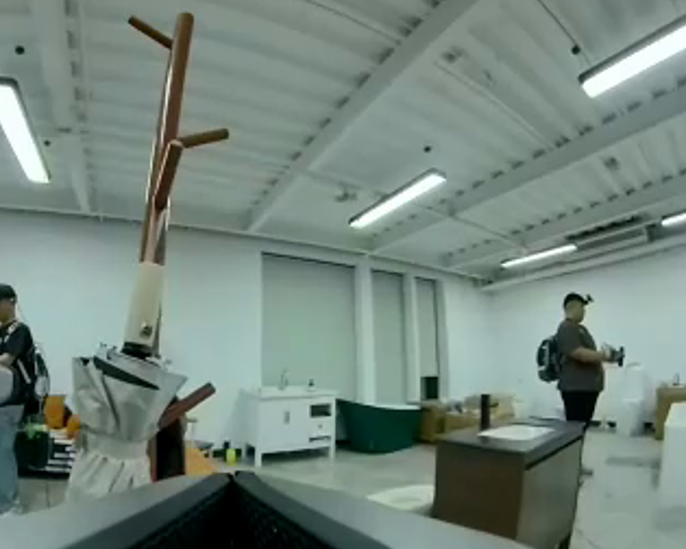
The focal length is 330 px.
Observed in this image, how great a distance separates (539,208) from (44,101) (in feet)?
16.104

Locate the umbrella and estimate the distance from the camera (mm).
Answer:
[112,401], 233 mm

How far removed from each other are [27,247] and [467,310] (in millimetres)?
6054

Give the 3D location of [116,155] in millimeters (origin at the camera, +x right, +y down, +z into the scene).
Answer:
(-1836, -1078, 2283)

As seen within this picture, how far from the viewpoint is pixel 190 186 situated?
2974 millimetres

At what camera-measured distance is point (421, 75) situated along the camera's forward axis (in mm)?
2032

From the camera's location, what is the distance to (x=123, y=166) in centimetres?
244.5

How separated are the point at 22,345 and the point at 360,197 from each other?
325.4 centimetres

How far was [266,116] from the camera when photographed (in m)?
2.239

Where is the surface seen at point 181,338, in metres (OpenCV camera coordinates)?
(-1.629, 0.652, 3.031)

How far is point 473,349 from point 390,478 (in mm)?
3058

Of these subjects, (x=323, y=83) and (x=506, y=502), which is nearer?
(x=506, y=502)

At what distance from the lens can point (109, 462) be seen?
221 millimetres

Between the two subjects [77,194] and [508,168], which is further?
[508,168]

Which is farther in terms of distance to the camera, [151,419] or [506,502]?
[506,502]

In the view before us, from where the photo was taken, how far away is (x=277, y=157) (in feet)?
9.038

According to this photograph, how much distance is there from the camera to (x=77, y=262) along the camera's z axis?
8.528ft

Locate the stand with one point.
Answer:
[164, 138]

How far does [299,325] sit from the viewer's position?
157.74 inches
